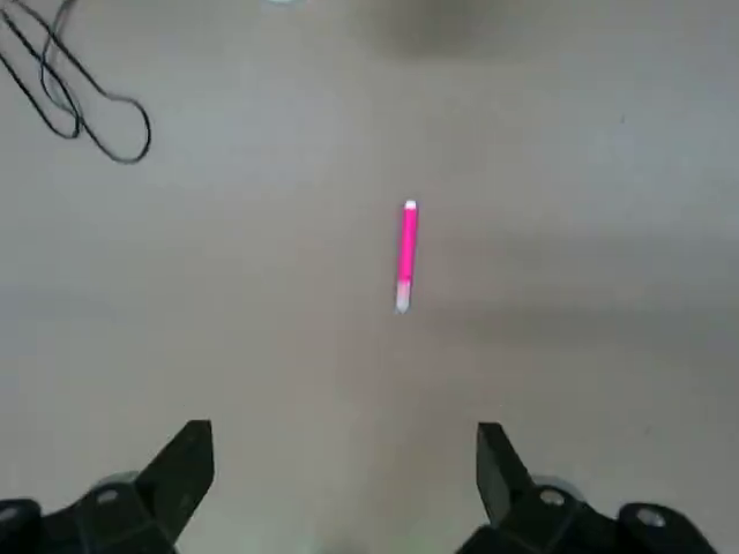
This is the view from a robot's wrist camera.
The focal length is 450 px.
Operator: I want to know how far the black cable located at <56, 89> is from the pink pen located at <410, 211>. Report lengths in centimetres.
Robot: 45.5cm
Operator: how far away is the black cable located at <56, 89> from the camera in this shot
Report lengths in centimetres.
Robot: 53.9cm
